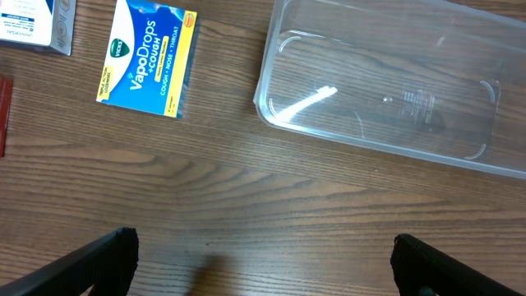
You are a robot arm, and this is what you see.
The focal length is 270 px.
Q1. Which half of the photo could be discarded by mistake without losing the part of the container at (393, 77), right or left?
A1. left

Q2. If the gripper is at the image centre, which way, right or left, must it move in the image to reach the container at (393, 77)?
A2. right

